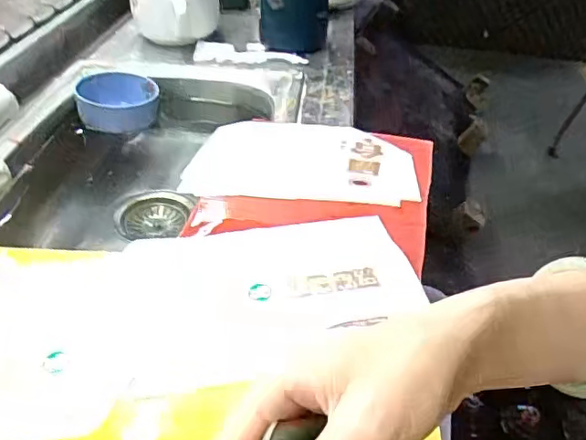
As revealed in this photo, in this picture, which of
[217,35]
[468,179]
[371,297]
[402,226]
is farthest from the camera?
[468,179]

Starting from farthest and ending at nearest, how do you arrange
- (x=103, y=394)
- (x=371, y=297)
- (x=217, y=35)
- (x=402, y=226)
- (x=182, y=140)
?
(x=217, y=35) → (x=182, y=140) → (x=402, y=226) → (x=371, y=297) → (x=103, y=394)

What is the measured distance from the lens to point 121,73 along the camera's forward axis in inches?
31.92

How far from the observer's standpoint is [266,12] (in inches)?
35.09

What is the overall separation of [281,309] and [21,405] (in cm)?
18.3

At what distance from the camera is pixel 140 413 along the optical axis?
1.144 ft

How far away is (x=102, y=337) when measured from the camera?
0.40 m

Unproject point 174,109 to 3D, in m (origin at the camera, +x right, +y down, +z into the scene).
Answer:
(-0.180, -0.169, 0.846)

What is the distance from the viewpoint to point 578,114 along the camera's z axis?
7.697ft

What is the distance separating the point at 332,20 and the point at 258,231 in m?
0.65

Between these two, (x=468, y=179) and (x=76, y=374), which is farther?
(x=468, y=179)

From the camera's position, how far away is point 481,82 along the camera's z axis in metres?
2.58

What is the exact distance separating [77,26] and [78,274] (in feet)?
1.76

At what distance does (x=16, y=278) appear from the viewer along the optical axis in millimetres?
438

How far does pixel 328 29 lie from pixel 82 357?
0.79 meters

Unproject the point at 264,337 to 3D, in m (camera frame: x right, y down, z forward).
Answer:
(-0.020, 0.083, 0.394)

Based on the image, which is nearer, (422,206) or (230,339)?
(230,339)

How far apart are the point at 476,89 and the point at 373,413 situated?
2.52 metres

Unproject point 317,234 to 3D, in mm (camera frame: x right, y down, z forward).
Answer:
(21, 13, 493)

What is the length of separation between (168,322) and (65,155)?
18.33 inches

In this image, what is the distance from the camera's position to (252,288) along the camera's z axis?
0.43 meters

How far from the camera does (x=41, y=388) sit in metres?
0.36

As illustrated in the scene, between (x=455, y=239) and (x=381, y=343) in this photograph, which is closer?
(x=381, y=343)
